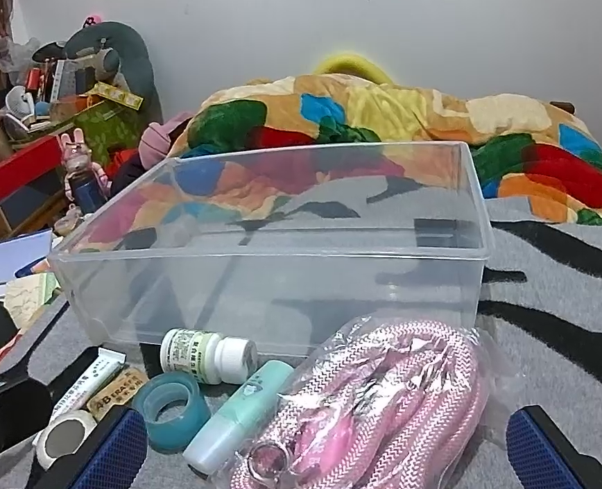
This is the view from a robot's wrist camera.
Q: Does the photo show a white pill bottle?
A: yes
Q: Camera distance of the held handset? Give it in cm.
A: not in this picture
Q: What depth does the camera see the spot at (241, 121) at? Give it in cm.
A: 79.3 cm
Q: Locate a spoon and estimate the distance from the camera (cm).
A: no spoon in this image
